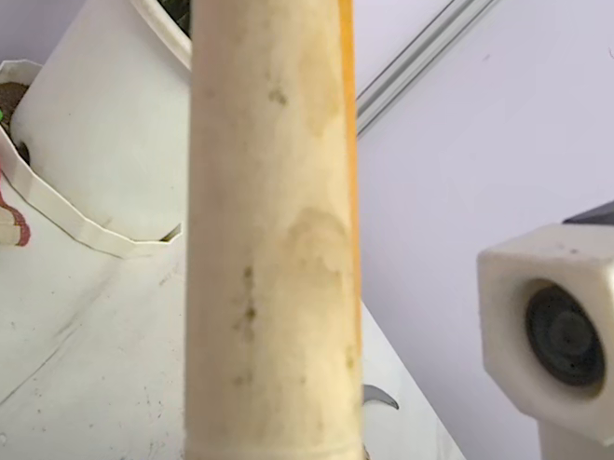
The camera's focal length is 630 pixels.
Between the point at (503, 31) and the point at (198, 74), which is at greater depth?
point at (503, 31)

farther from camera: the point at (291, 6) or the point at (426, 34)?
point at (426, 34)

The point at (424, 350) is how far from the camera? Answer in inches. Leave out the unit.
31.6

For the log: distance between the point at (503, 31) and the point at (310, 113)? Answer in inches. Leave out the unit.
31.2

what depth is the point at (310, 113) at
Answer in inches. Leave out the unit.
3.0

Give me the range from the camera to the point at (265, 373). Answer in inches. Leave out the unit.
2.9

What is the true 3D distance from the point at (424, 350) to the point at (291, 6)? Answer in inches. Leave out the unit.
29.9

